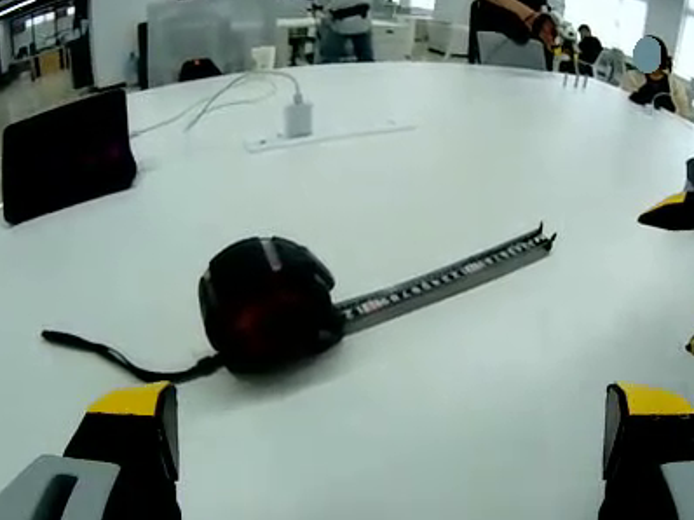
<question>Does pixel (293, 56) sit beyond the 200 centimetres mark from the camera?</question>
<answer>Yes</answer>
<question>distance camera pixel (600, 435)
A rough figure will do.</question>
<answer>Approx. 19 centimetres</answer>
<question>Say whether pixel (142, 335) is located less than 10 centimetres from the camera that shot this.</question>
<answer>No</answer>
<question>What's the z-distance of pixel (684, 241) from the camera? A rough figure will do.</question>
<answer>Approx. 36 centimetres</answer>
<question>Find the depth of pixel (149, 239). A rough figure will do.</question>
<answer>Approx. 37 centimetres</answer>
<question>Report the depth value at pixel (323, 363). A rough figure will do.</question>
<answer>Approx. 26 centimetres</answer>
